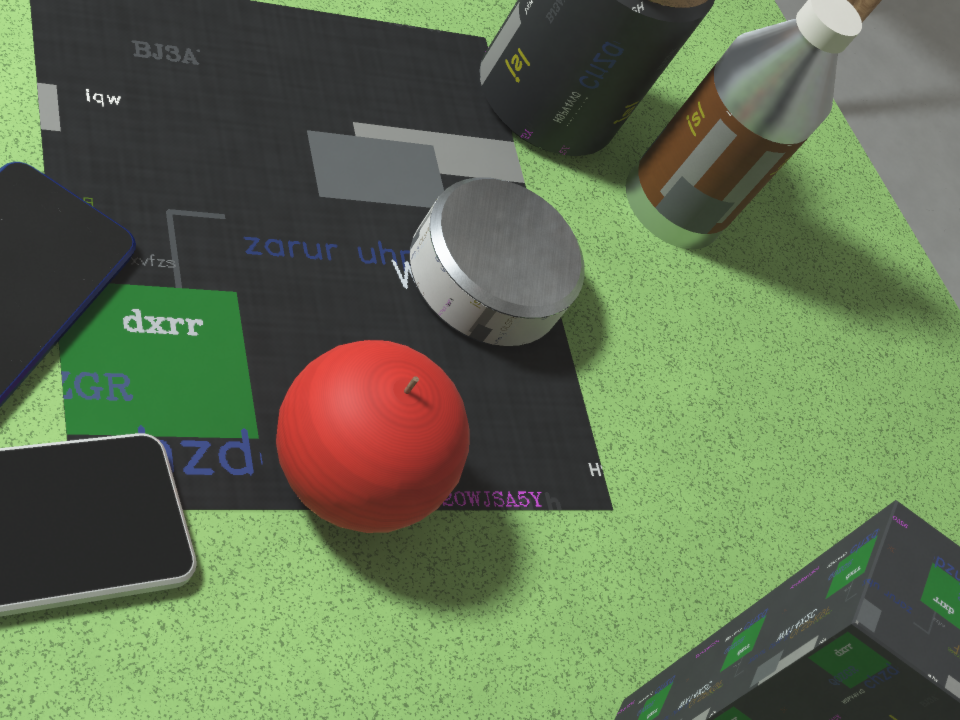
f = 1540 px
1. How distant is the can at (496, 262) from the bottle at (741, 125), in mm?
152
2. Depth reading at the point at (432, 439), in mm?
632
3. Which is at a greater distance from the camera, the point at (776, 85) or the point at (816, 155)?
point at (816, 155)
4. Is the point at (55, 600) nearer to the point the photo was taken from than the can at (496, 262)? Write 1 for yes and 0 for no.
1
